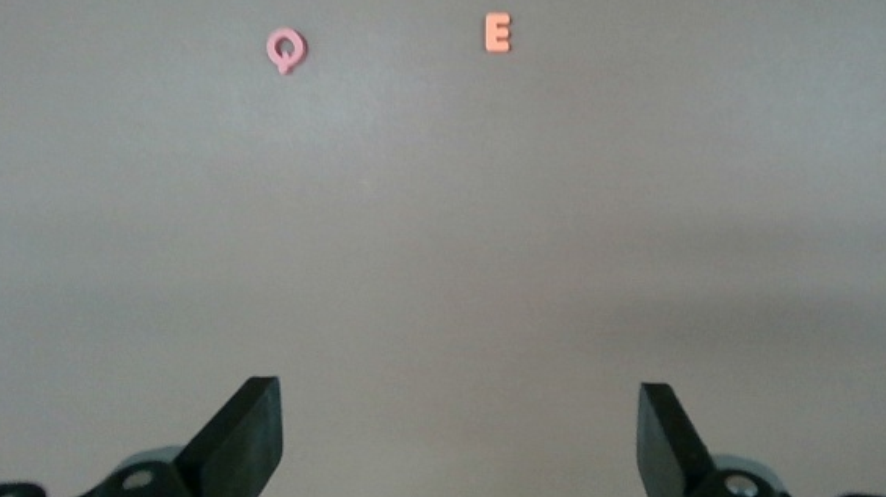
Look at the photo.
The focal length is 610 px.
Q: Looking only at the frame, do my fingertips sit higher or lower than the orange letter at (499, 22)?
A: lower
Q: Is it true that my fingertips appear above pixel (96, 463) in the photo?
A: yes
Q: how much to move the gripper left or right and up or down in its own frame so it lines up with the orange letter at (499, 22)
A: 1.0 cm to the right; 16.9 cm up
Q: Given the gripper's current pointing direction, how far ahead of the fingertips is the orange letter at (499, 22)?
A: about 38.6 cm
